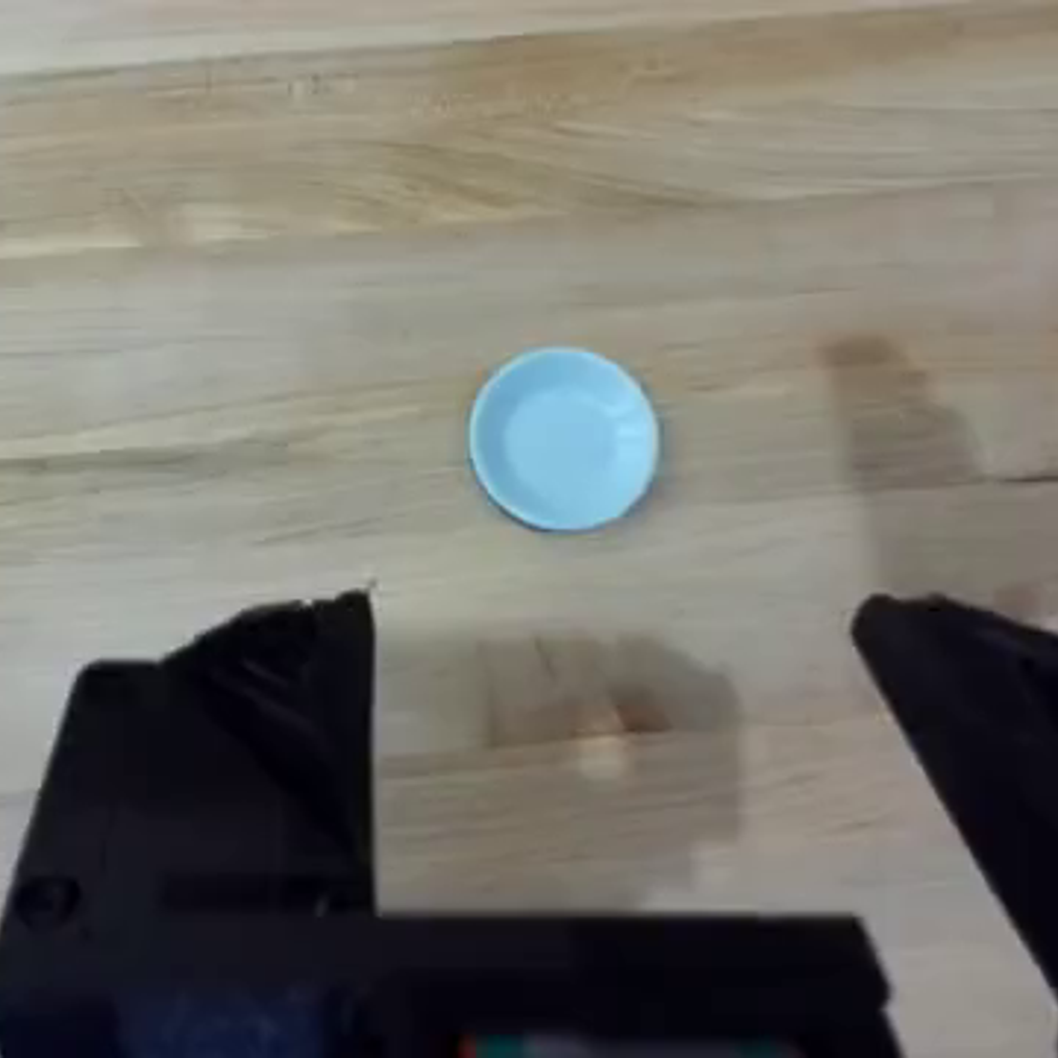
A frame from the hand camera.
**Question:** How far from the camera would you say the light blue plate seen at <562, 427> is, in cm? Roughly is fine.
**Answer:** approximately 46 cm

**Question:** The light blue plate seen at <562, 427>: how wide, in cm? Roughly is fine.
**Answer:** approximately 8 cm

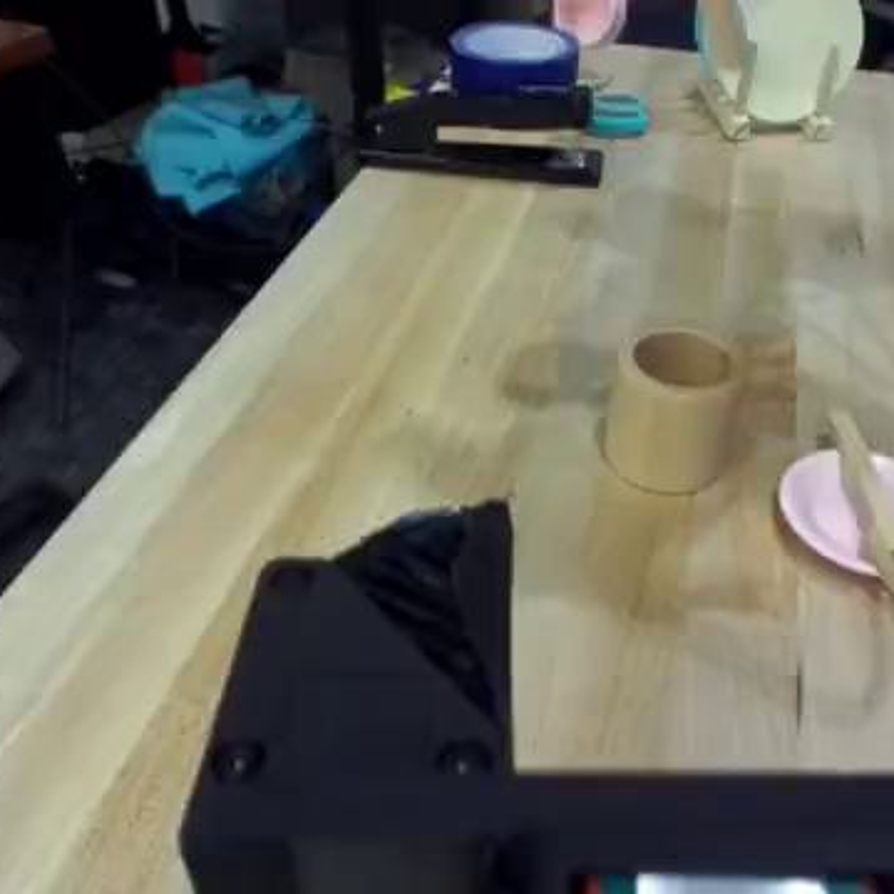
**Question:** How far from the camera would you say the cup seen at <676, 386> is, in cm? Roughly is fine.
**Answer:** approximately 43 cm

**Question:** The cup seen at <676, 386>: how wide, in cm? Roughly is fine.
**Answer:** approximately 5 cm

